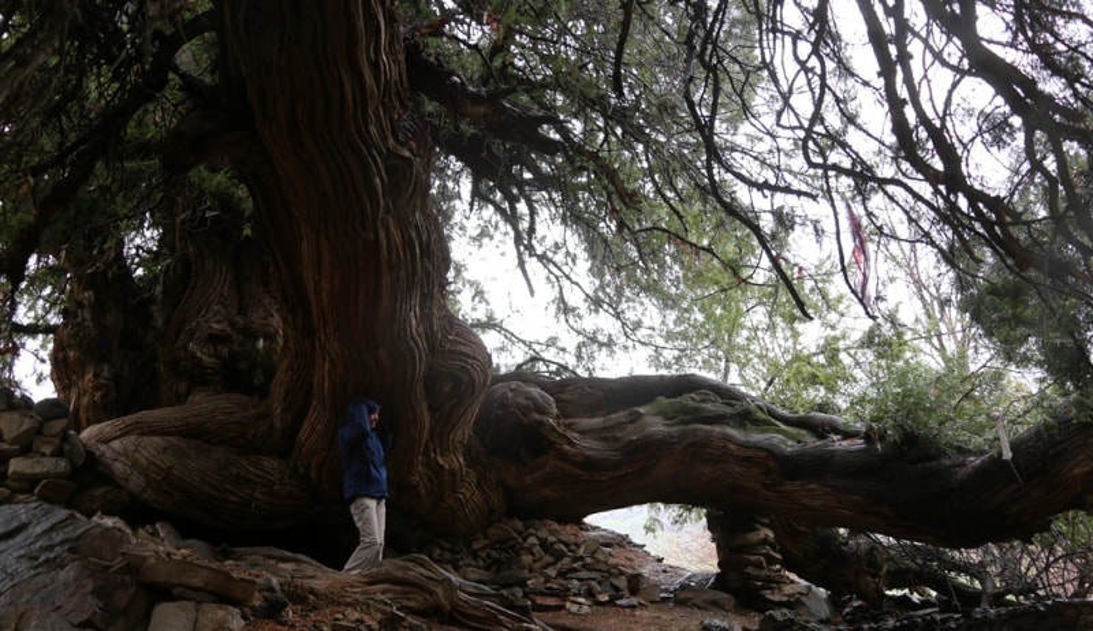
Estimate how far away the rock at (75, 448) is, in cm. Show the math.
Endpoints: (66, 433), (82, 466)
Actual span ≈ 25.6 cm
Apparent span = √((82 − 66)² + (466 − 433)²) = 37 px
Focal length ≈ 780 px
Depth = focal length × actual span ÷ apparent span = 780 × 25.6 ÷ 37 = 539.7 cm
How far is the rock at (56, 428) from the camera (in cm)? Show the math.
Endpoints: (39, 431), (68, 425)
Actual span ≈ 20.9 cm
Apparent span = √((68 − 39)² + (431 − 425)²) = 30 px
Depth = focal length × actual span ÷ apparent span = 780 × 20.9 ÷ 30 = 543.4 cm
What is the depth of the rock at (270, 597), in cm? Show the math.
Endpoints: (270, 576), (270, 619)
Actual span ≈ 22.7 cm
Apparent span = 619 − 576 = 43 px
Depth = focal length × actual span ÷ apparent span = 780 × 22.7 ÷ 43 = 411.8 cm
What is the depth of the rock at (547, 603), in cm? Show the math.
Endpoints: (530, 602), (565, 603)
Actual span ≈ 28.5 cm
Apparent span = √((565 − 530)² + (603 − 602)²) = 35 px
Depth = focal length × actual span ÷ apparent span = 780 × 28.5 ÷ 35 = 635.1 cm
